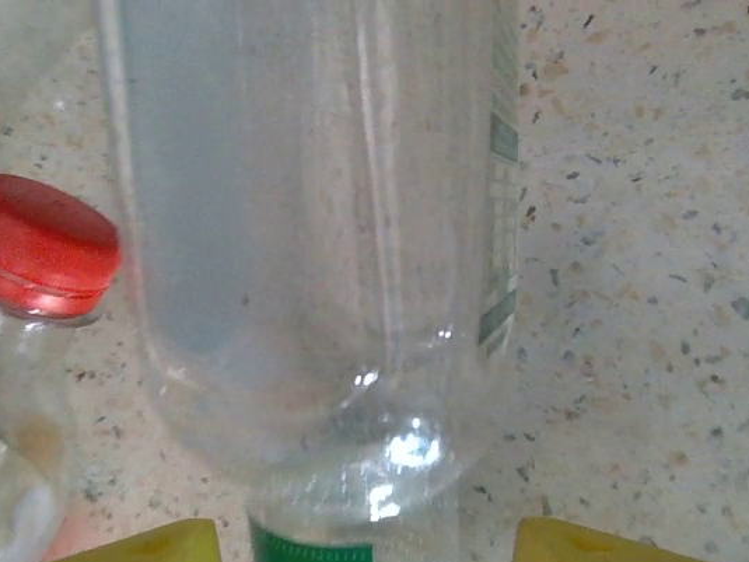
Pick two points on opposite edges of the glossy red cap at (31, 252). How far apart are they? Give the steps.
Actual size ≈ 2.6 cm
Edges: (4, 308), (62, 191)
Size in pixels = √((62 - 4)² + (308 - 191)²) = 131 px
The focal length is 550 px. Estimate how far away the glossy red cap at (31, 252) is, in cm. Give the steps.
Depth = focal length × actual size / size in pixels = 550 × 2.6 / 131 = 10.9 cm
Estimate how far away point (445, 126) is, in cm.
11.6
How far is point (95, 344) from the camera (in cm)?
14.9
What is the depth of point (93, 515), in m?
0.157
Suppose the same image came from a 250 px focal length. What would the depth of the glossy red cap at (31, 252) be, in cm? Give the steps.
Depth = focal length × actual size / size in pixels = 250 × 2.6 / 131 = 5.0 cm
